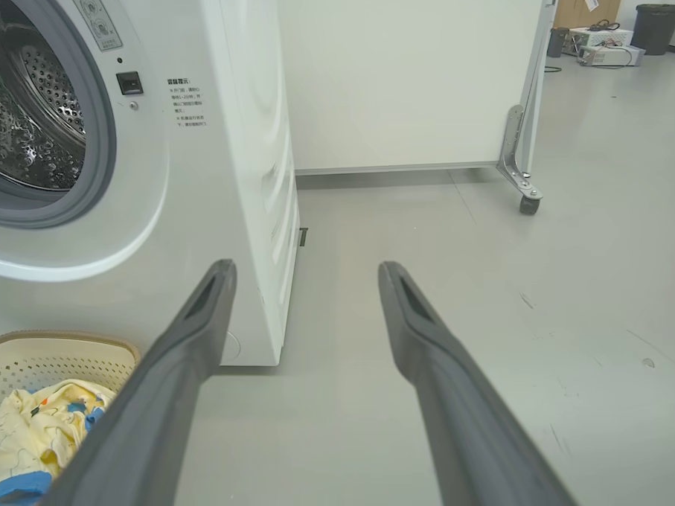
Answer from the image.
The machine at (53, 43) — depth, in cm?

33.8 centimetres.

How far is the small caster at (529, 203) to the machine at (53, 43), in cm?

The distance is about 101.2 centimetres.

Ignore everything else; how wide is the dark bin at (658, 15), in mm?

Around 229 millimetres, I'd say.

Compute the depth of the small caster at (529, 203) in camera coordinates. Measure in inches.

It's 36.3 inches away.

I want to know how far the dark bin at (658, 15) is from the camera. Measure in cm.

Around 215.6 centimetres.

